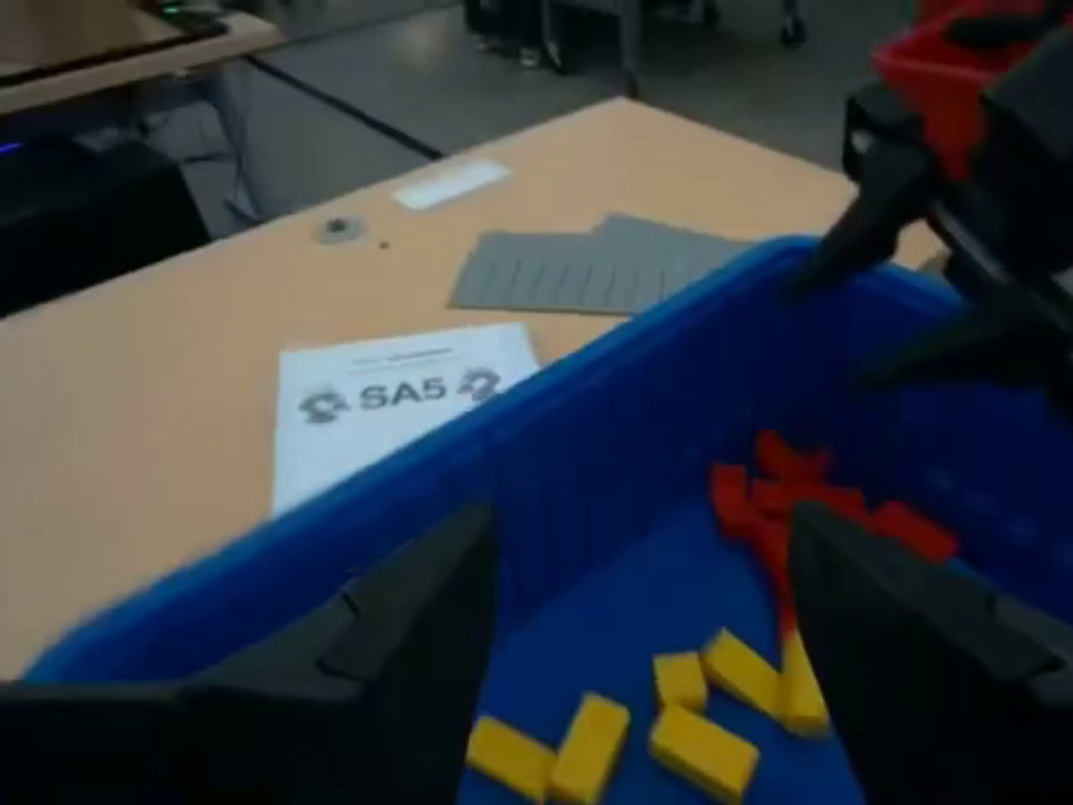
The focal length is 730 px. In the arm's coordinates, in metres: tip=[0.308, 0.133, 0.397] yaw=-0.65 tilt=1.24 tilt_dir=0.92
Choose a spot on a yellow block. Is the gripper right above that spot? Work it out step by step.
Yellow block: pixel (591, 747)
Going straight down, the gripper lands: below the image
Error right in the image ≈ -0.008 m
Error up in the image ≈ 0.142 m
Image right, in the arm's axes = (cos(yaw), sin(yaw)) = (cos(-0.65), sin(-0.65)) = (0.796, -0.605)
Image up, in the arm's axes = (-sin(yaw), cos(yaw)) = (0.605, 0.796)
Move = error right * image right + error up * image up = -0.008 * (0.796, -0.605) + 0.142 * (0.605, 0.796) = (0.080, 0.118) m
Target = tip + move = (0.308, 0.133) + (0.080, 0.118) = (0.388, 0.251) m
Distance to move = sqrt(0.080^2 + 0.118^2) = 0.143 m
Lined up (within 0.02 m)? 0.143 >= 0.02, so no
